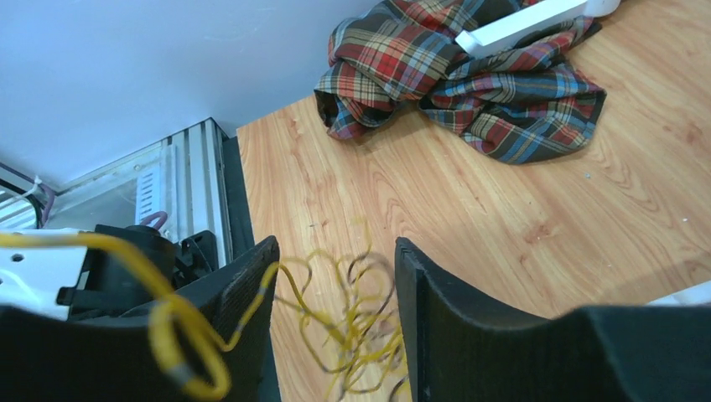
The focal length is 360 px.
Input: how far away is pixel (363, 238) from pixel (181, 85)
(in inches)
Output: Somewhere around 13.9 in.
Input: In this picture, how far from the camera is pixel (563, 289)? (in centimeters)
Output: Pixel (563, 289) sits about 31.3 cm away.
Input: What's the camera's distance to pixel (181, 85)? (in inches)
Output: Roughly 20.3 in.
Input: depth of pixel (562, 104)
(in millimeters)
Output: Roughly 377 mm.
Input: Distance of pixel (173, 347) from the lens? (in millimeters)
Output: It's roughly 62 mm from the lens.
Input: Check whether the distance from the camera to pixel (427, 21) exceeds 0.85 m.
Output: No.
